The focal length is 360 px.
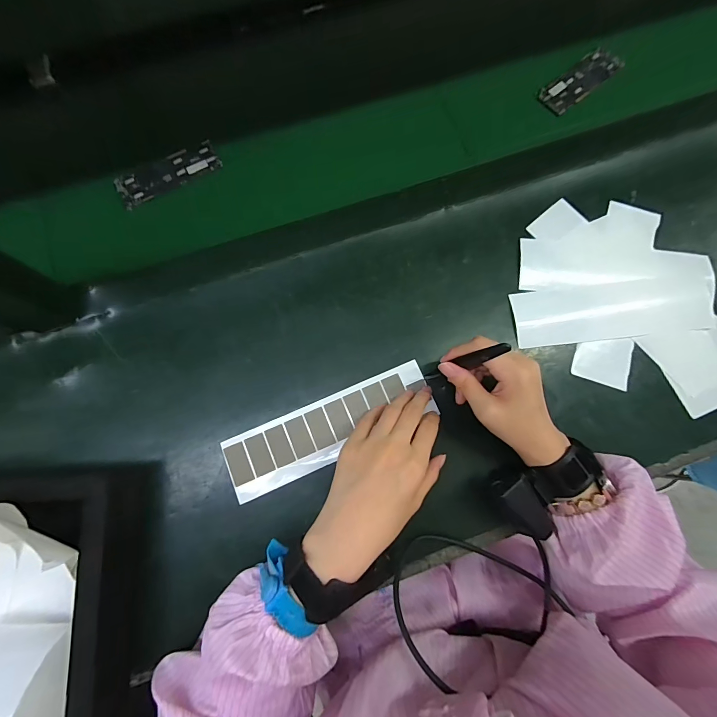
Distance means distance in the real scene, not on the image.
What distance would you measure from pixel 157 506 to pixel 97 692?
13.7 centimetres

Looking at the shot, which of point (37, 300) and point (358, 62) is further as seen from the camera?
point (358, 62)

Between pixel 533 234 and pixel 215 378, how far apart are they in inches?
15.37

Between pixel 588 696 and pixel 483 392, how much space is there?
197 mm

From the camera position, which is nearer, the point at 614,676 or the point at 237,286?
the point at 614,676

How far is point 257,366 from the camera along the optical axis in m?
0.378

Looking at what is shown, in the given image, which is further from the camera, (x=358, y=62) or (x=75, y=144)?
(x=75, y=144)

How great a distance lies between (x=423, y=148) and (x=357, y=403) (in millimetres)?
330

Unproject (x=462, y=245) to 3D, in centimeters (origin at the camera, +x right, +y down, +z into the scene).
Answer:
(11.8, -12.8, 40.2)

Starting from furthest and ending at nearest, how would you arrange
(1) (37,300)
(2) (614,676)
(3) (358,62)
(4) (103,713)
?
1. (3) (358,62)
2. (1) (37,300)
3. (4) (103,713)
4. (2) (614,676)

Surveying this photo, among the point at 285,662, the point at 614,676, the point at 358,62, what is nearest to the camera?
the point at 614,676

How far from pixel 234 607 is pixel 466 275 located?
0.382 meters

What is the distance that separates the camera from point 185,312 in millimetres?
386

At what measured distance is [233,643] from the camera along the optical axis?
25.5cm

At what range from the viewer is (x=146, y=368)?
37.4 centimetres

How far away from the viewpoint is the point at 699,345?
384 millimetres

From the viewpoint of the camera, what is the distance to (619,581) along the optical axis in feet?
0.950

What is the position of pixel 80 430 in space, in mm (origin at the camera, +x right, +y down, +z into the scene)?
(-277, 72, 355)

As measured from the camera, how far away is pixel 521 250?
402 millimetres

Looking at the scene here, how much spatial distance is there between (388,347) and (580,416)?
0.708 ft

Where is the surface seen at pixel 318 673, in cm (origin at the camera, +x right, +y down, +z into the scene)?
(-3.0, 24.1, 27.2)

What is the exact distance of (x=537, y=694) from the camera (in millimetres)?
218

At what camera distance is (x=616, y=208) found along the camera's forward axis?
1.357ft
